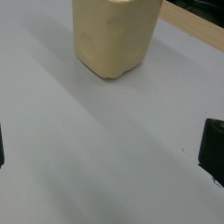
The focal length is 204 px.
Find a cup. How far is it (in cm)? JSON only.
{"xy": [114, 35], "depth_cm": 21.2}
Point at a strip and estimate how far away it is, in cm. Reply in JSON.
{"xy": [222, 44], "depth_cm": 35.2}
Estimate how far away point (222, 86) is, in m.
0.269
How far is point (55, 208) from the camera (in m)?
0.187
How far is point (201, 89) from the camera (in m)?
0.267
